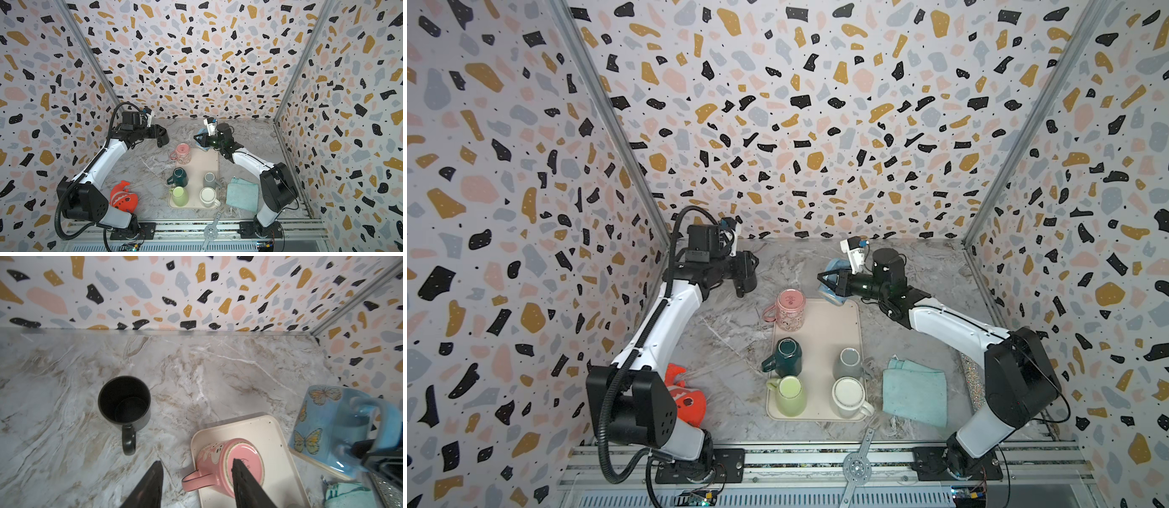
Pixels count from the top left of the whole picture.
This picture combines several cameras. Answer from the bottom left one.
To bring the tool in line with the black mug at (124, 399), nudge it left.
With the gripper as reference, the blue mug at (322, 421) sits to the right.
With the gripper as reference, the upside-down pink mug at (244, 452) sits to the right.
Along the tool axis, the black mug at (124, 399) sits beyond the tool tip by 21.8 centimetres.
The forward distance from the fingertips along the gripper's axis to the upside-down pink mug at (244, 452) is 10.7 centimetres.
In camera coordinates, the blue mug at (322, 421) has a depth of 20.6 centimetres.
